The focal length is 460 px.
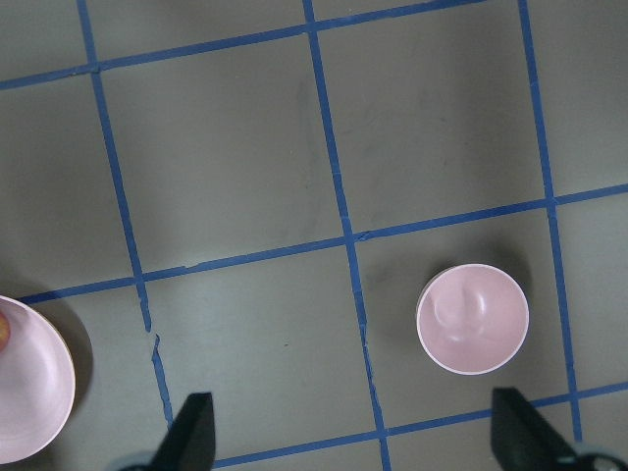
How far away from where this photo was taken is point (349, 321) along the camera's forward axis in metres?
0.534

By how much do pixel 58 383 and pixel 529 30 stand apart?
0.668 metres

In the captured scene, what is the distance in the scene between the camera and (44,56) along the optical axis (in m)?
0.495

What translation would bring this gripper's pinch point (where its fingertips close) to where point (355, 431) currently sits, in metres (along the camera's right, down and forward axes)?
(0.036, 0.176, 0.387)

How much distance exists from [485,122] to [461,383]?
0.308 metres

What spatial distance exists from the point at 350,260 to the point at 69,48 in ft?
1.275

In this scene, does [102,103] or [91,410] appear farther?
[91,410]

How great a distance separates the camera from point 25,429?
526 mm

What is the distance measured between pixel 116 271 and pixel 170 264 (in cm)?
6.2

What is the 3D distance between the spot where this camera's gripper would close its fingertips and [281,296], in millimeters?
372

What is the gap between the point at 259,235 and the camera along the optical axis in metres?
0.521

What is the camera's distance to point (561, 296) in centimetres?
53.9

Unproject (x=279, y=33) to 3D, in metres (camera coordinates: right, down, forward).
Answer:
(-0.040, -0.223, 0.500)

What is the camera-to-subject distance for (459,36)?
0.505m

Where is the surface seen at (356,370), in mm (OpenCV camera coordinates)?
(49, 158, 540)

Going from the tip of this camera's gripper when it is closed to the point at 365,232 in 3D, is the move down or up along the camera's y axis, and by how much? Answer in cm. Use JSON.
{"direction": "up", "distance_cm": 6.4}

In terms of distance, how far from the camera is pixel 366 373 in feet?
1.775

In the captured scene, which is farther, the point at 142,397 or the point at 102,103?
the point at 142,397

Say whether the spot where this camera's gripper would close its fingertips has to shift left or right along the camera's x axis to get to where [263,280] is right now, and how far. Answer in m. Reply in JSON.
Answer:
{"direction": "left", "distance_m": 0.072}

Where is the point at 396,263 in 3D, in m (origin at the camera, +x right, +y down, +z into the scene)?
(0.095, 0.031, 0.529)

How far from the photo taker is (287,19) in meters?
0.499

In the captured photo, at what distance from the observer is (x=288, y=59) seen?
502 millimetres

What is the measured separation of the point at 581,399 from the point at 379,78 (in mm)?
455

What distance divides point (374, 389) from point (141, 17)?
0.496m
